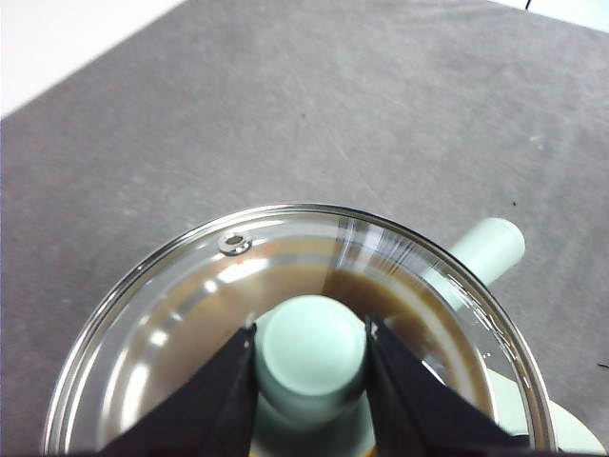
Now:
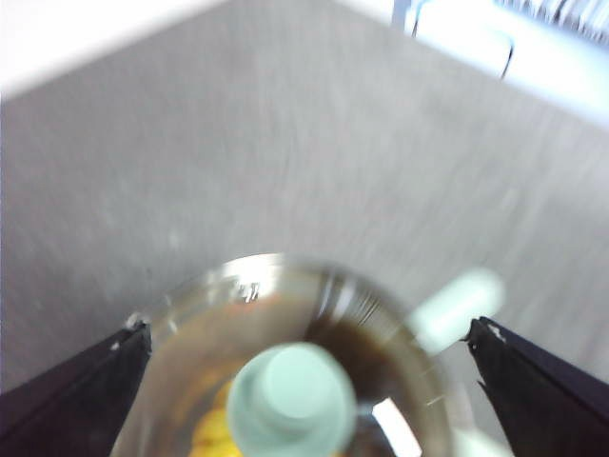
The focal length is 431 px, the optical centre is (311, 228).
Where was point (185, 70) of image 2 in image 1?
[184, 55]
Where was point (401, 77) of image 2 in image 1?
[407, 28]
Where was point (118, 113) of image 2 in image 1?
[124, 107]
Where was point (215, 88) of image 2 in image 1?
[216, 67]
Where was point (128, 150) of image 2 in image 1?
[137, 142]
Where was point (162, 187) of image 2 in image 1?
[173, 173]
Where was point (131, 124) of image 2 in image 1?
[137, 115]
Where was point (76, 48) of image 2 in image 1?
[76, 48]
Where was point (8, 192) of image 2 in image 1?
[27, 197]
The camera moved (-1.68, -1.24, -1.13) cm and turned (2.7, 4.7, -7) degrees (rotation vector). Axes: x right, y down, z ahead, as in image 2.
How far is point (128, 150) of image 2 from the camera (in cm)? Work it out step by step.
In image 1: (137, 142)
Lens distortion: small
Corrected for the turn = (137, 142) rotated by (-2.7, -4.7, 7) degrees = (107, 137)
Shift in x = 107 - 128 = -21 px
Pixels from centre = 107 - 311 = -204 px
Depth = (focal length * move right - pixels from centre * move ahead) / shift = (431 * (-1.68) - (-204) * (-1.13)) / (-21) = (-724.08 - 230.52) / (-21) = -954.6 / (-21) = 45.5 cm
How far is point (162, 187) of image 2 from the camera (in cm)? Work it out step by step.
In image 1: (173, 173)
Lens distortion: small
Corrected for the turn = (173, 173) rotated by (-2.7, -4.7, 7) degrees = (141, 173)
Shift in x = 141 - 162 = -21 px
Pixels from centre = 141 - 311 = -170 px
Depth = (focal length * move right - pixels from centre * move ahead) / shift = (431 * (-1.68) - (-170) * (-1.13)) / (-21) = (-724.08 - 192.1) / (-21) = -916.18 / (-21) = 43.6 cm
